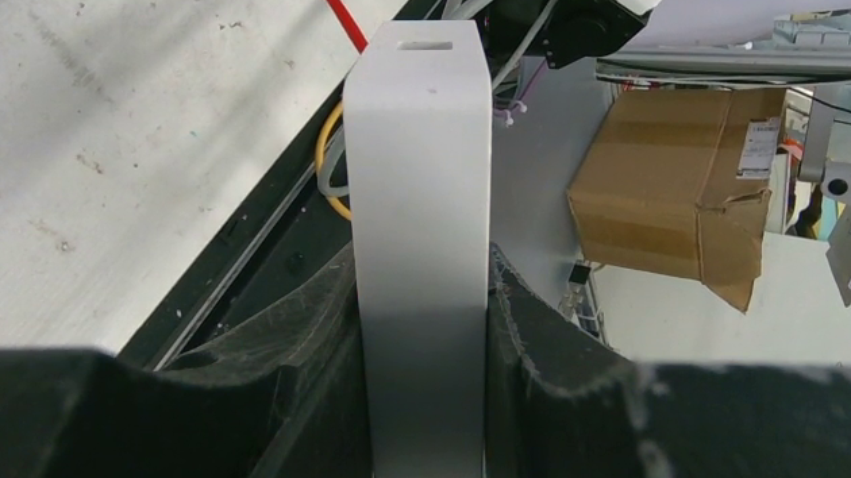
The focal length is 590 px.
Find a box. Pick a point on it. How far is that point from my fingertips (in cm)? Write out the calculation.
Where the fingertips would meet: at (427, 250), depth ≈ 14.9 cm
Box: at (667, 193), depth ≈ 76.0 cm
Forward = object depth − fingertip depth = 76.0 − 14.9 = 61.1 cm
Right of the fingertips ≈ 29.2 cm
Down from the fingertips ≈ -0.4 cm
Distance = √(forward² + right² + down²) = √(61.1² + 29.2² + (-0.4)²) = 67.7 cm
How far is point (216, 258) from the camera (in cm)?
32.7
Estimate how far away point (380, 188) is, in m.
0.093
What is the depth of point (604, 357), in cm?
7.4
